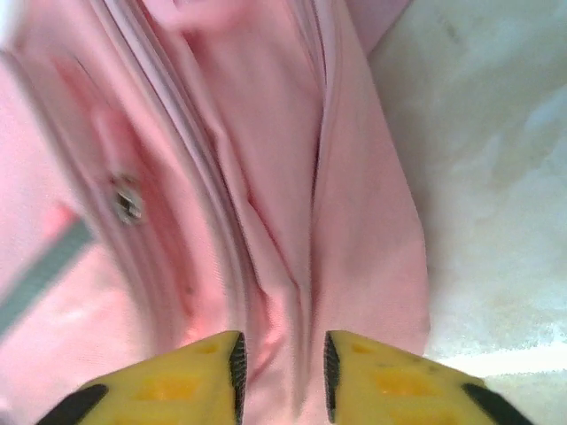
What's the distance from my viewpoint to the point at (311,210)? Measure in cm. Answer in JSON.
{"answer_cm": 12.8}
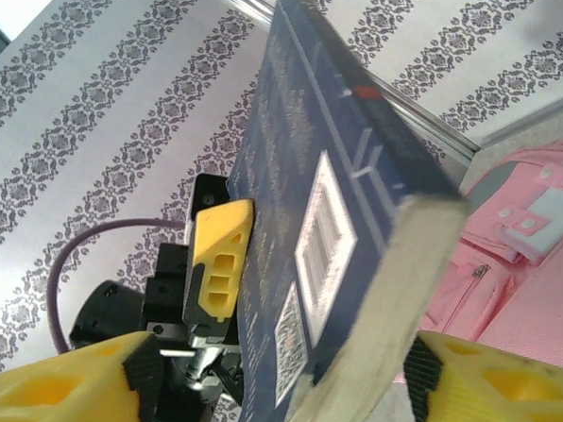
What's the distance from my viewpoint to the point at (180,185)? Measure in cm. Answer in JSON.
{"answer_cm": 75.3}
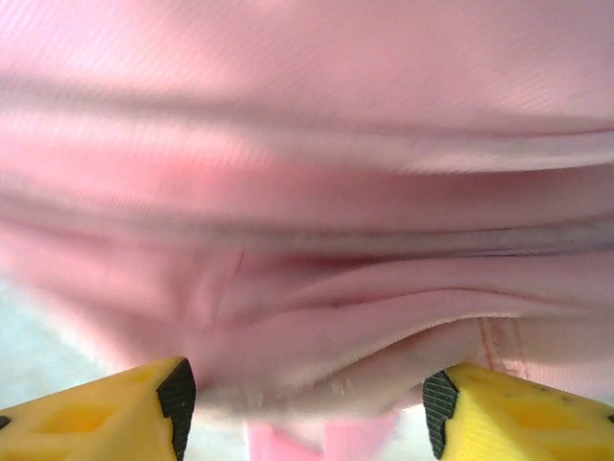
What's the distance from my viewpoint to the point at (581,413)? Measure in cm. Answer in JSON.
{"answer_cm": 6.4}
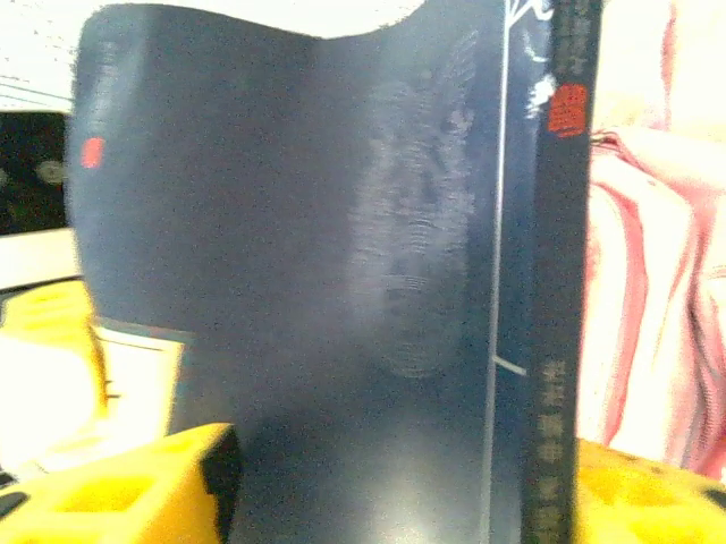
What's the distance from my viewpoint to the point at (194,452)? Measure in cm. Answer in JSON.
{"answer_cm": 7.6}
